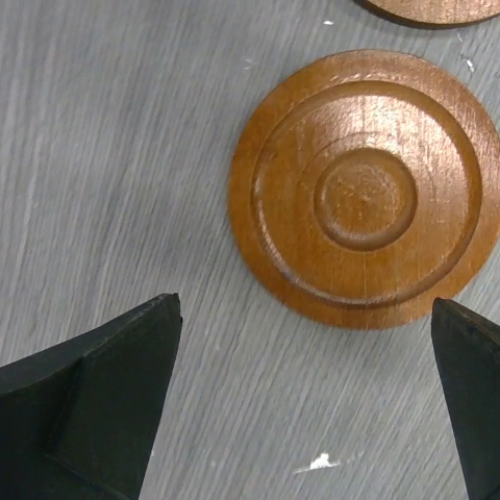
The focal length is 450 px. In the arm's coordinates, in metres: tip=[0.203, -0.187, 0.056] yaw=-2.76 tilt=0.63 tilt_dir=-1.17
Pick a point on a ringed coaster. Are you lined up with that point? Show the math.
Ringed coaster: at (369, 171)
Where the gripper would land if lowered straight down: (307, 274)
Offset right in the picture ~ 0.024 m
Offset up in the picture ~ 0.042 m
Picture right, in the arm's axes = (cos(yaw), sin(yaw)) = (cos(-2.76), sin(-2.76)) = (-0.928, -0.372)
Picture up, in the arm's axes = (-sin(yaw), cos(yaw)) = (0.372, -0.928)
Move = offset right * picture right + offset up * picture up = 0.024 * (-0.928, -0.372) + 0.042 * (0.372, -0.928) = (-0.007, -0.048) m
Goal = tip + move = (0.203, -0.187) + (-0.007, -0.048) = (0.196, -0.235) m
Distance to move = sqrt((-0.007)**2 + (-0.048)**2) = 0.049 m
Lined up (within 0.02 m)? 0.049 >= 0.02, so no
